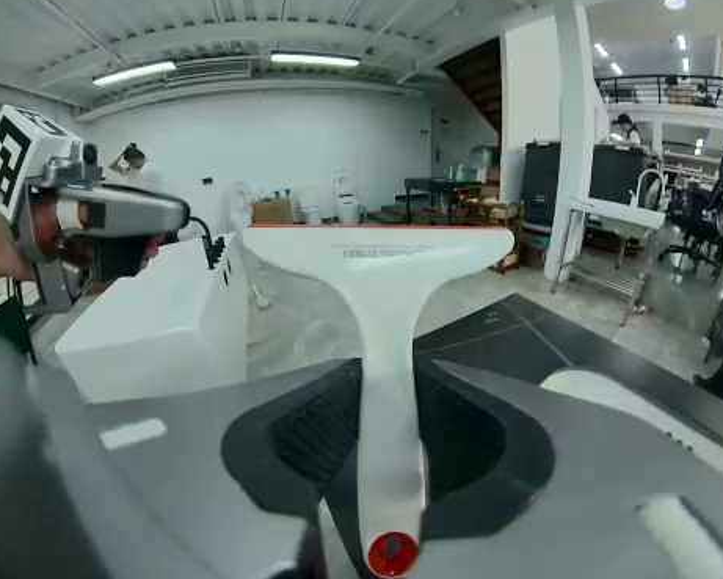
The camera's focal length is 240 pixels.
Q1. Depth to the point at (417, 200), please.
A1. It's roughly 494.1 cm from the lens.

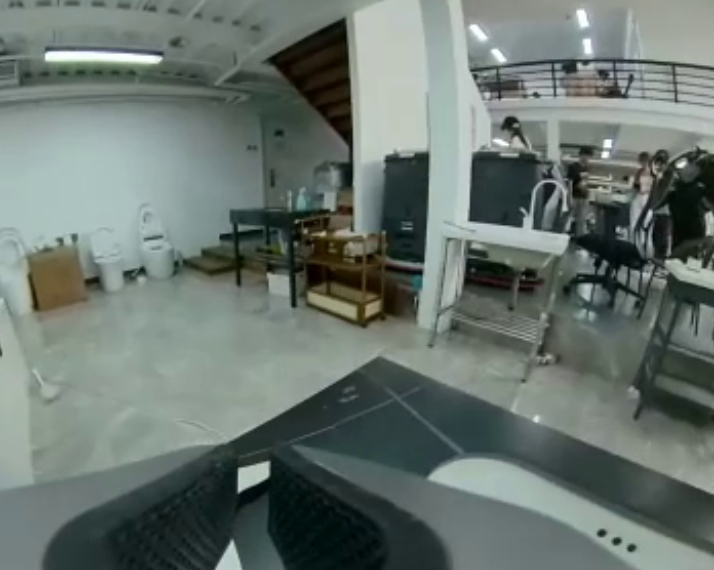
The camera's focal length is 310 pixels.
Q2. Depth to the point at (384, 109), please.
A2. It's roughly 292.4 cm from the lens.

